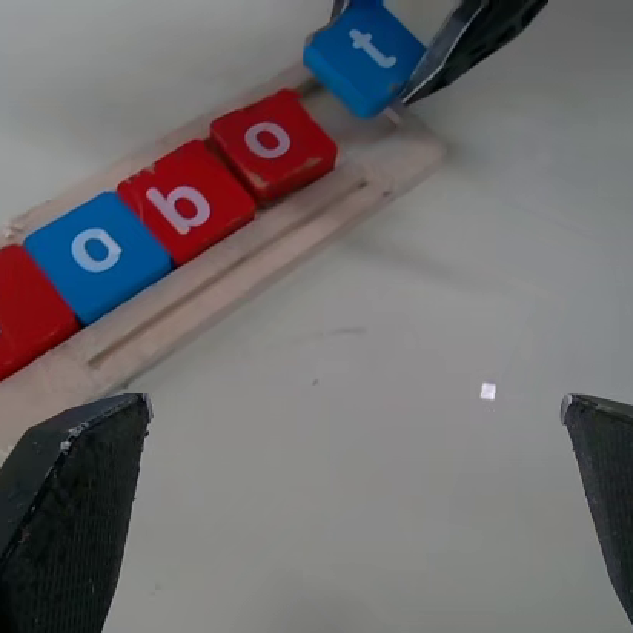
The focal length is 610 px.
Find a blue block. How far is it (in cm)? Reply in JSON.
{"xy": [96, 252], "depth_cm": 16.4}
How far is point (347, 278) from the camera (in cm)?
18.1
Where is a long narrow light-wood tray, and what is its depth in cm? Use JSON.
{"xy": [389, 152], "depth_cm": 19.6}
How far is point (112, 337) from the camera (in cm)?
16.1
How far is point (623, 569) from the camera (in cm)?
8.5
